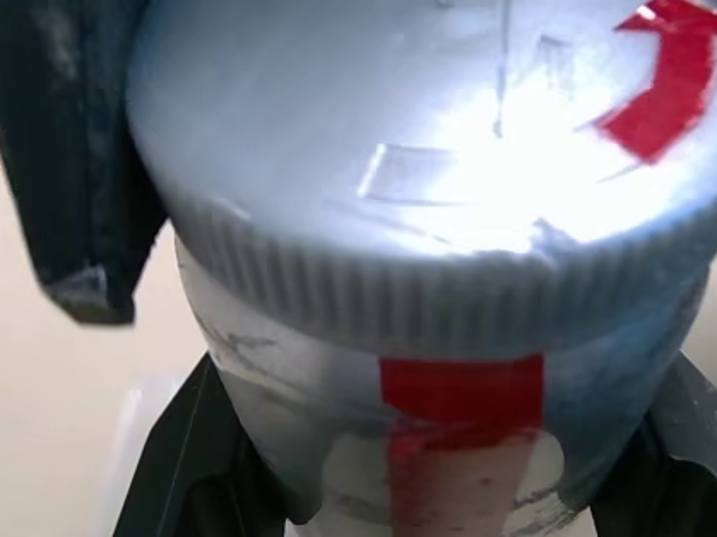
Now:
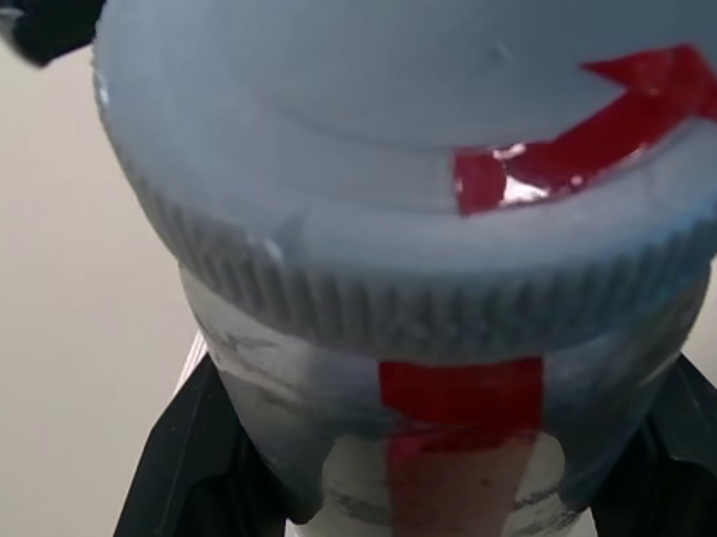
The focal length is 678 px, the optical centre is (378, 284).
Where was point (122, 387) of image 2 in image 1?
[51, 441]
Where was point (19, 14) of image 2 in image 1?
moved
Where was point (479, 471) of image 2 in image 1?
on the gripper
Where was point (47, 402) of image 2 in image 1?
out of view
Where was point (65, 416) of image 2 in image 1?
out of view
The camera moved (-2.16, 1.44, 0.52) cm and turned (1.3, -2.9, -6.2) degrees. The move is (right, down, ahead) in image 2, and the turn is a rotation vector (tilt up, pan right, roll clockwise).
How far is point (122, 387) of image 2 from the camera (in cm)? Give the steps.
In image 1: (51, 441)
Lens distortion: small
With the camera's turn undone = (51, 441) rotated by (-1.3, 2.9, 6.2) degrees = (75, 420)
Parallax in x = 75 − 122 = -47 px
Pixels from centre = 75 − 378 = -303 px
Depth = (focal length × move right − pixels from centre × move ahead) ÷ parallax = (678 × (-2.16) − (-303) × 0.52) ÷ (-47) = (-1464.48 − (-157.56)) ÷ (-47) = -1306.92 ÷ (-47) = 27.8 cm
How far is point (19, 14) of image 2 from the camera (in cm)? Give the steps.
In image 1: it moved, so can't triangulate
Estimated depth ≈ 8.0 cm
